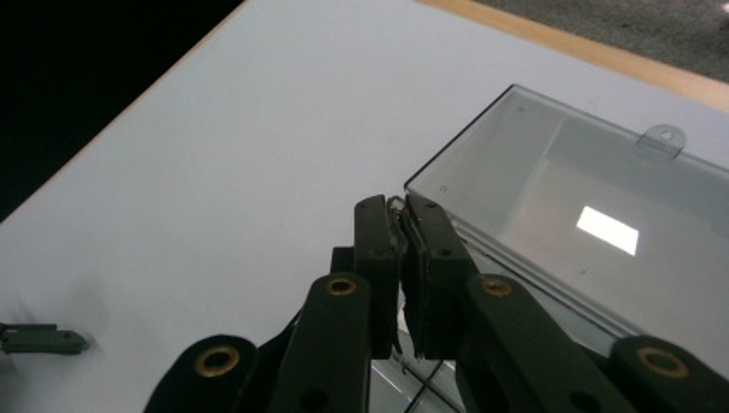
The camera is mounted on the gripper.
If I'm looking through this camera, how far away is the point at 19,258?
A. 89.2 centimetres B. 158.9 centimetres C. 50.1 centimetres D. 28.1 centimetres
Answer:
D
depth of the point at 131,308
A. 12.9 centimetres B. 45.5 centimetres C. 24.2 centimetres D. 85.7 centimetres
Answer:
C
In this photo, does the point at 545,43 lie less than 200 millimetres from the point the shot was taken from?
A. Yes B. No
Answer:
B
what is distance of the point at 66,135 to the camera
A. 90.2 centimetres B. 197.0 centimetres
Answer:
A
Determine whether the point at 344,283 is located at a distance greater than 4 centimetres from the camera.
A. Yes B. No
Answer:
A
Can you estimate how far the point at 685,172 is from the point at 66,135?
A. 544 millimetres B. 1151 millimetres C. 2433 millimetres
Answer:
B
